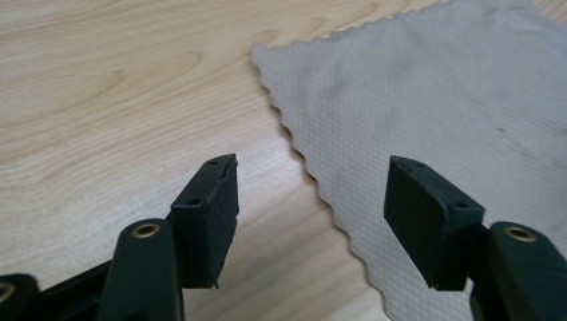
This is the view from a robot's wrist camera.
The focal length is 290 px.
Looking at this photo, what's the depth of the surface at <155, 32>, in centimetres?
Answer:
16.8 centimetres
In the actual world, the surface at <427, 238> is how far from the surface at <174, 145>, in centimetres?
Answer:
11.3 centimetres
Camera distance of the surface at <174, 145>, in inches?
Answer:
5.4 inches
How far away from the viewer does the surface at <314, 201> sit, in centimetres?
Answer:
13.5 centimetres
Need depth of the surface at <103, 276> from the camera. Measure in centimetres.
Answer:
6.3 centimetres
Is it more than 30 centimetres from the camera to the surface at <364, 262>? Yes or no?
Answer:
No
